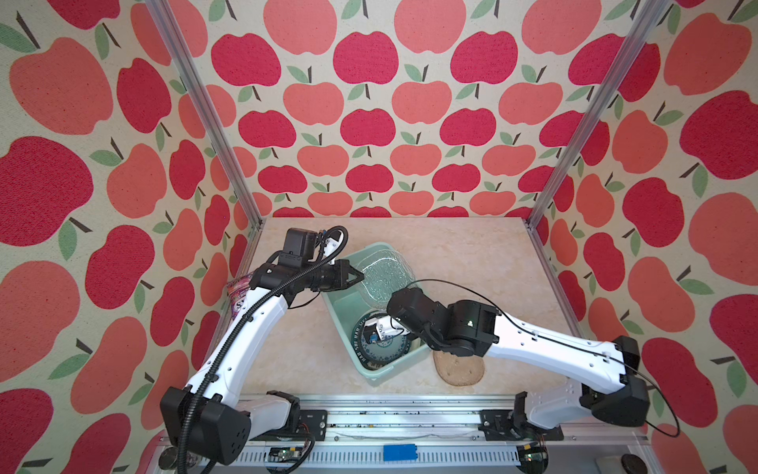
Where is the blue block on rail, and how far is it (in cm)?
(390, 452), 70.5 cm
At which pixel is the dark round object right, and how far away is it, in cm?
(632, 464), 61.8 cm
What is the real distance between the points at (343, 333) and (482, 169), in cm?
79.6
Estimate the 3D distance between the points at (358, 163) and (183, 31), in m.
0.596
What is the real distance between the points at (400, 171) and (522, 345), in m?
0.812
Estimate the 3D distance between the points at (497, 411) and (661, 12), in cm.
106.9
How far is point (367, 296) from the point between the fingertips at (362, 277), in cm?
5.2
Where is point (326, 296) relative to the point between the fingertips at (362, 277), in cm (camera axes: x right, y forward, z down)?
-9.9, 4.3, 5.6
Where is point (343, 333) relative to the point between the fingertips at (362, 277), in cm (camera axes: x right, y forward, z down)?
-4.5, -2.3, 13.7
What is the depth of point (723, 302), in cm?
56.9
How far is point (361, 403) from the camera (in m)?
0.819
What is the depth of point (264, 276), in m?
0.522
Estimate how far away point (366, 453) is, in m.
0.719
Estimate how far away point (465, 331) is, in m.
0.449
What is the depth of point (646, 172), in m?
0.741
